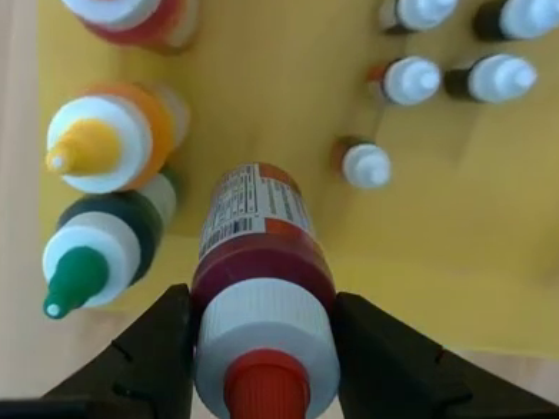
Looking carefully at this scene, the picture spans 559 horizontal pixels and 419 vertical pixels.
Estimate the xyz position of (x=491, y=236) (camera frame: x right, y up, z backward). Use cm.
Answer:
(10.6, -1.4, -24.7)

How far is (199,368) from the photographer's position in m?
0.084

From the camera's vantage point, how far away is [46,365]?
0.248 metres

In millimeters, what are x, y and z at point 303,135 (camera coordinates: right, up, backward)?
(11, 35, -225)

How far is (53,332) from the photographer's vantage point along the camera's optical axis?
0.243 metres

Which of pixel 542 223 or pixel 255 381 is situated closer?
pixel 255 381

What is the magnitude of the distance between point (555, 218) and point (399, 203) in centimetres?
7.9

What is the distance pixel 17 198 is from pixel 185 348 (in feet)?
0.620

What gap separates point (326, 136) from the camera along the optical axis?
0.226 m

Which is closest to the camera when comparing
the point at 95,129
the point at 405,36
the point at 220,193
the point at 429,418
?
the point at 429,418

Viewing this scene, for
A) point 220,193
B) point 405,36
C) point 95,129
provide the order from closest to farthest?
point 95,129
point 220,193
point 405,36

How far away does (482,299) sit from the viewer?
25.6cm

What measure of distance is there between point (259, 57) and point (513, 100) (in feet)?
0.392

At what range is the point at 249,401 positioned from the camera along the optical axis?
0.074m

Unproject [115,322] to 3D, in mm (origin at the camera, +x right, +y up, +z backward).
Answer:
(-91, -62, -244)

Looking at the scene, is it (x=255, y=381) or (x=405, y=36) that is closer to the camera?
(x=255, y=381)

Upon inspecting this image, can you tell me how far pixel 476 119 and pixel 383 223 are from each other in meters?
0.064

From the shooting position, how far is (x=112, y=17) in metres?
0.117

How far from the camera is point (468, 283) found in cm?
25.3

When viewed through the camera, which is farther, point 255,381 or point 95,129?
point 95,129

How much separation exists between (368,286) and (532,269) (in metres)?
0.085

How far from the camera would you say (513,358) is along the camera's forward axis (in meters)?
0.268

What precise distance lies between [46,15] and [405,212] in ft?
0.635
